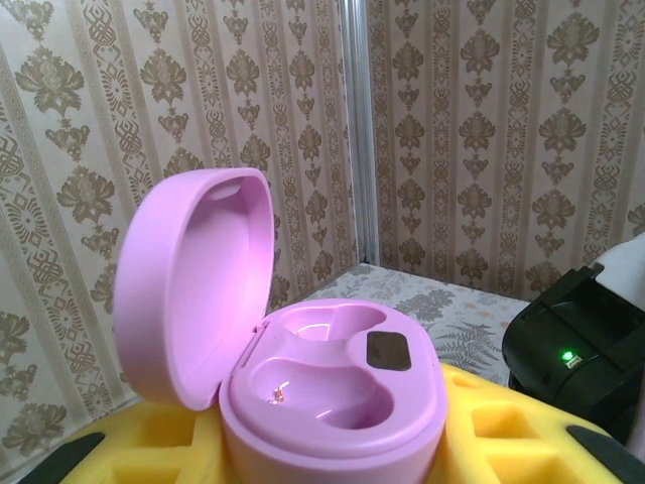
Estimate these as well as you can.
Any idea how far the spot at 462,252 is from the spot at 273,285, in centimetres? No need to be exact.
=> 40 centimetres
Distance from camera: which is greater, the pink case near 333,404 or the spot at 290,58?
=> the spot at 290,58
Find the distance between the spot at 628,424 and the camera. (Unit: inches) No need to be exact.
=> 6 inches
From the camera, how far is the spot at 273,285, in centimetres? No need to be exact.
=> 78 centimetres
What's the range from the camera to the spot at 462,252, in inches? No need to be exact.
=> 33 inches
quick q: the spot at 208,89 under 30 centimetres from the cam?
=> no
